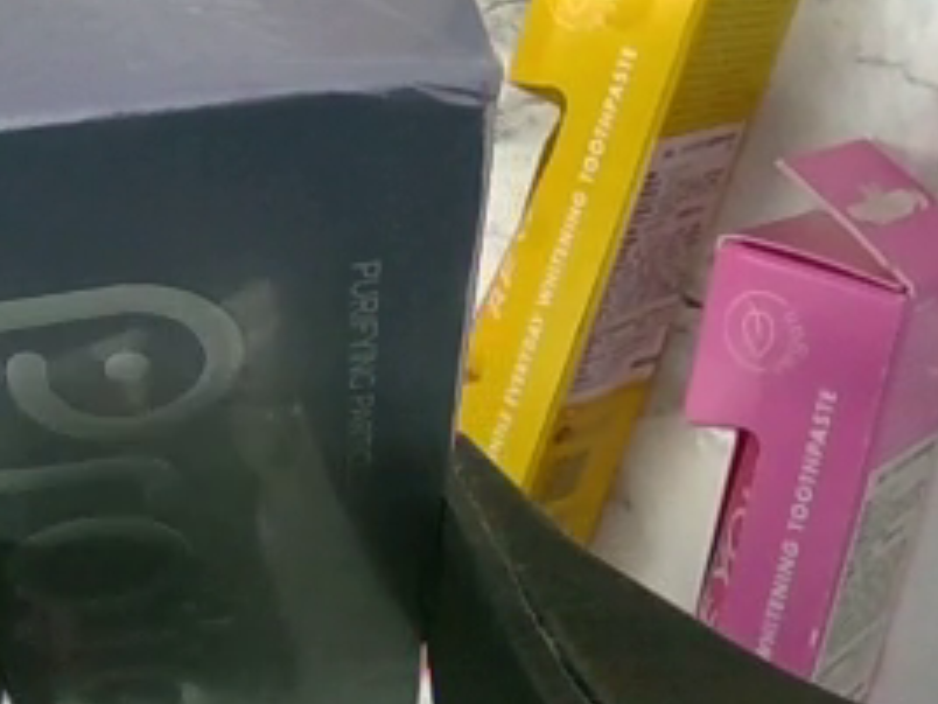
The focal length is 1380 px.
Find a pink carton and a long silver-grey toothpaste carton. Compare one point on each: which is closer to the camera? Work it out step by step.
Pink carton: at (838, 313), depth ≈ 21.3 cm
Long silver-grey toothpaste carton: at (152, 68), depth ≈ 8.2 cm
Depths: 8.2 < 21.3
Answer: long silver-grey toothpaste carton
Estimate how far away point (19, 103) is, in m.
0.08
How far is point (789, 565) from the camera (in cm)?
22.6
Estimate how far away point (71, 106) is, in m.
0.08
